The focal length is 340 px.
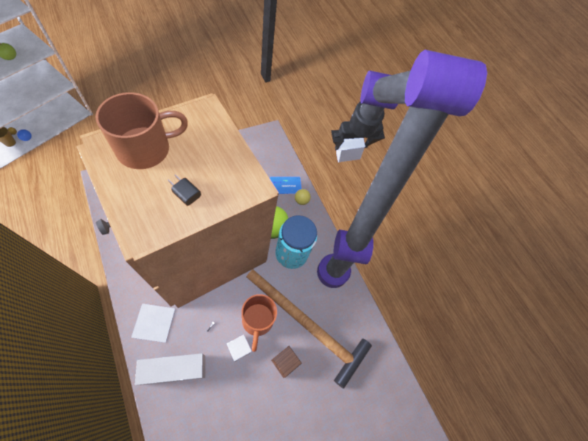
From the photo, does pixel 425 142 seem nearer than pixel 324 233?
Yes

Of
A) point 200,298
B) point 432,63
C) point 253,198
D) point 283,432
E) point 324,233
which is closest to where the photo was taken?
point 432,63

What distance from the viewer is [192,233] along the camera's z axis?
48.4 cm

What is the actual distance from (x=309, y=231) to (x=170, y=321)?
0.360m

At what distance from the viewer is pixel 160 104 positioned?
201.1cm

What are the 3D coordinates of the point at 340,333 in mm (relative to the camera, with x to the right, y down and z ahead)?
(107, 259, 772)

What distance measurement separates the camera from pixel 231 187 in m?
0.525

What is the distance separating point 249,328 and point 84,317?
0.913 meters

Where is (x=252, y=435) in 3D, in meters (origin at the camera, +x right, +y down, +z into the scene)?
(-0.082, 0.425, 0.665)

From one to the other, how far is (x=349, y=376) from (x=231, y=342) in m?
0.259

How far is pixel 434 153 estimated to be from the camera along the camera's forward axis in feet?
6.952

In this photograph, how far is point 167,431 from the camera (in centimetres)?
65.0

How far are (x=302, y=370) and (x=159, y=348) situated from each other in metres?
0.308

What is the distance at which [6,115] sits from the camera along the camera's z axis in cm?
161.0

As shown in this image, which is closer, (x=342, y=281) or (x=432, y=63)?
(x=432, y=63)

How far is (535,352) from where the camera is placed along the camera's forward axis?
1649mm

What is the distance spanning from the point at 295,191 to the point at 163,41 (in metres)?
1.936

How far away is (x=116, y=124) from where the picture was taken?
0.512 metres

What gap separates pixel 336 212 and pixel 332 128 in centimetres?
58.9

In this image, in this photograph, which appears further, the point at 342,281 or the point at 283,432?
the point at 342,281

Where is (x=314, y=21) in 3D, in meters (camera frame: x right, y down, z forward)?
(0.152, -1.498, 2.534)

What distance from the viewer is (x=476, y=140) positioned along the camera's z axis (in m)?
2.216

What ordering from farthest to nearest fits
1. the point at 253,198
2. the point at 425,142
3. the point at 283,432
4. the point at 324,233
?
the point at 324,233, the point at 283,432, the point at 253,198, the point at 425,142
